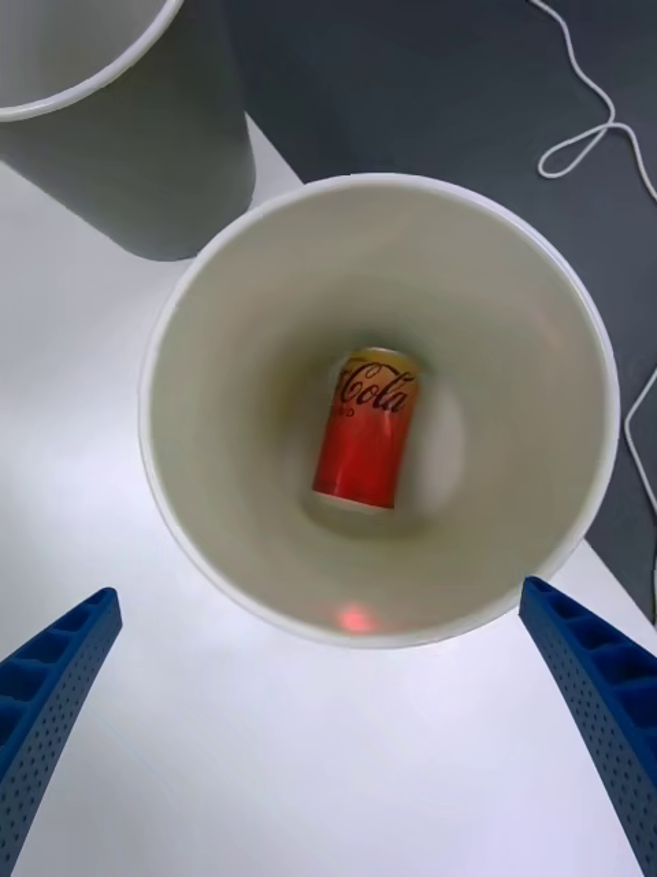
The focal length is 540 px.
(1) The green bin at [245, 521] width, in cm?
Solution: 20.9 cm
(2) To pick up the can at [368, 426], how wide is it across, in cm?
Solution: 6.0 cm
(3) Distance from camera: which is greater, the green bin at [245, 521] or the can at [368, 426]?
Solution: the can
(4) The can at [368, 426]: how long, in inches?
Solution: 4.7 in
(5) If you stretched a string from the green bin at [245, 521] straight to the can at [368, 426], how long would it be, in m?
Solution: 0.127 m
